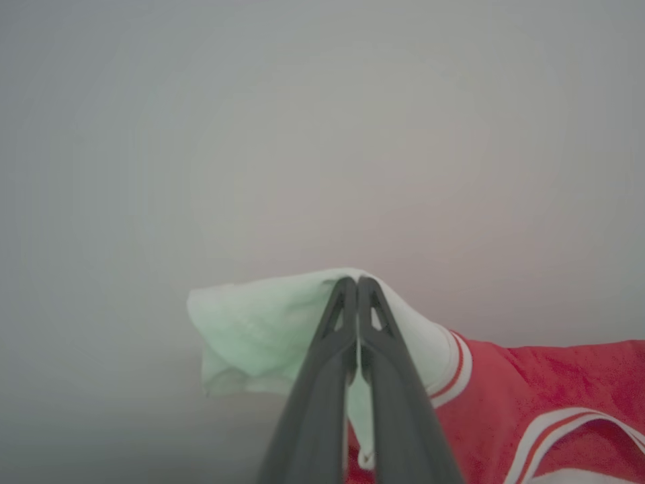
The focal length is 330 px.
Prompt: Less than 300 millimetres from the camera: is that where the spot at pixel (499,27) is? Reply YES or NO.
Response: YES

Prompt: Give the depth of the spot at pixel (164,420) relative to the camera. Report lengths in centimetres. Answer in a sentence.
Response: Relative to the camera, the spot at pixel (164,420) sits at a depth of 32.6 centimetres.

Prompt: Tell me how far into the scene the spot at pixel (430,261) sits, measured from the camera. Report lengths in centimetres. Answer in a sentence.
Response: In this image, the depth of the spot at pixel (430,261) is roughly 24.4 centimetres.

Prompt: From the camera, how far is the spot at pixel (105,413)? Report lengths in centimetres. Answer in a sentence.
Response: The spot at pixel (105,413) lies at roughly 31.9 centimetres from the camera.

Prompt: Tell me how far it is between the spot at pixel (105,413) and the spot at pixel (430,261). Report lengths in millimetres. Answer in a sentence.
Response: The vector from the spot at pixel (105,413) to the spot at pixel (430,261) has a length of 329 millimetres.

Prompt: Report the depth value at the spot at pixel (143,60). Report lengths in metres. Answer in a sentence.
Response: The distance between the lens and the spot at pixel (143,60) is 0.180 metres.

